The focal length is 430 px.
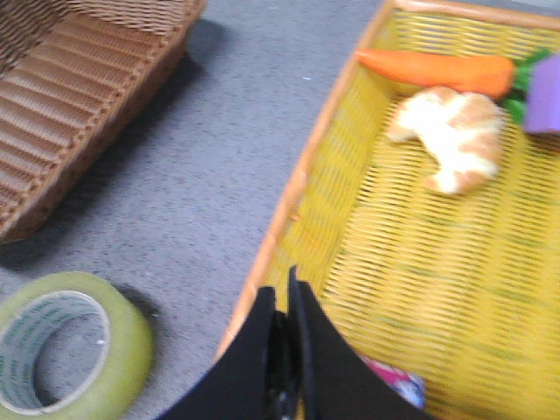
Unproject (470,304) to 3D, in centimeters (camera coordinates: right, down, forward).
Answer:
(14.4, 7.8, 32.3)

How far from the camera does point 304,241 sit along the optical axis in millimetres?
330

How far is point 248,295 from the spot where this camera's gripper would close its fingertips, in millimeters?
172

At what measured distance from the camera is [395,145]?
0.397 m

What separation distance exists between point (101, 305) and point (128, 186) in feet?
0.459

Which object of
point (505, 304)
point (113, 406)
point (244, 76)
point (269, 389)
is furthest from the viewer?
point (244, 76)

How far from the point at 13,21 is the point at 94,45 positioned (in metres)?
0.093

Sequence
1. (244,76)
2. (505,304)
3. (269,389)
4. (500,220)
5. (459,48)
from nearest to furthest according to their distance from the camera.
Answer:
(269,389) < (505,304) < (500,220) < (459,48) < (244,76)

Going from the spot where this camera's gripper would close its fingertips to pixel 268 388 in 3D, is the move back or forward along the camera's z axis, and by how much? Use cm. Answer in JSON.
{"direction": "back", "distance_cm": 4.8}

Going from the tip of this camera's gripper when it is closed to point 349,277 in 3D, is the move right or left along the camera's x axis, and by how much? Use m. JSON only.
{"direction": "right", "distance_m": 0.055}

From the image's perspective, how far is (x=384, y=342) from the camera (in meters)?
0.315

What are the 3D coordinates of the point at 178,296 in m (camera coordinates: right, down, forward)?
(-0.081, 0.079, 0.355)

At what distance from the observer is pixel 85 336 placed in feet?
1.132

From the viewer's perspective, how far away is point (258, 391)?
6.8cm

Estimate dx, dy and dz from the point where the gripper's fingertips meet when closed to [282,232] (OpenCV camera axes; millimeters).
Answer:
(1, -8, 196)

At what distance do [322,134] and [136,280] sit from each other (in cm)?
19.8

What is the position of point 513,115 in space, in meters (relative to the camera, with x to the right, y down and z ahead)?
(0.214, -0.077, 0.395)

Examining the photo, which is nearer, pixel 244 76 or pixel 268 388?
pixel 268 388

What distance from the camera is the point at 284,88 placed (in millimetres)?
465

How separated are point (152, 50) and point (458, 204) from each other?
309mm

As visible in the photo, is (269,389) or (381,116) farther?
(381,116)

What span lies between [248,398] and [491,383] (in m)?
0.291

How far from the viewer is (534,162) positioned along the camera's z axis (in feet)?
1.238

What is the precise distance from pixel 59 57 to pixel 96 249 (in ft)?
0.836

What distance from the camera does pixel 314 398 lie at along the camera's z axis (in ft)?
0.215

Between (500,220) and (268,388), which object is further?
(500,220)

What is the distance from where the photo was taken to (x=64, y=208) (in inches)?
15.96
